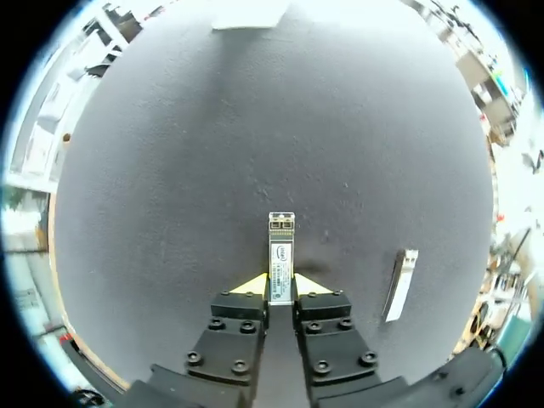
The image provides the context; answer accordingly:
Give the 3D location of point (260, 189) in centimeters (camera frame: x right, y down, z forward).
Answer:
(-1.2, -1.2, 11.1)

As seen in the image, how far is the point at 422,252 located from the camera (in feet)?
0.361

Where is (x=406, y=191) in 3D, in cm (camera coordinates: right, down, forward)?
(9.8, -1.3, 11.4)

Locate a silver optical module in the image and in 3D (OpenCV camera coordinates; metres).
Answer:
[280,248], at (0.000, 0.023, 0.098)

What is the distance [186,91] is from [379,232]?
0.193m

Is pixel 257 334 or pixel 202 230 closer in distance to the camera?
pixel 257 334

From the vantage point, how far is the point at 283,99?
116 millimetres

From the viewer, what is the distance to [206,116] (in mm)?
114

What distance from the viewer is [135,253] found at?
104 millimetres

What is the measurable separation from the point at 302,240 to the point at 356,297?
2.34 inches

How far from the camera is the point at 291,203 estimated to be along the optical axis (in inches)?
4.35

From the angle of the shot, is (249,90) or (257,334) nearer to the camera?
(257,334)

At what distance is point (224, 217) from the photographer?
10.9 cm

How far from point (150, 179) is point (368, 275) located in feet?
0.576

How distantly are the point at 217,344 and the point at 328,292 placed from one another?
56 mm

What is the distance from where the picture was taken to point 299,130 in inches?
4.51

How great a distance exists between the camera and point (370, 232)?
111 millimetres

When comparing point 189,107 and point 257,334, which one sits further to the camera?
point 189,107
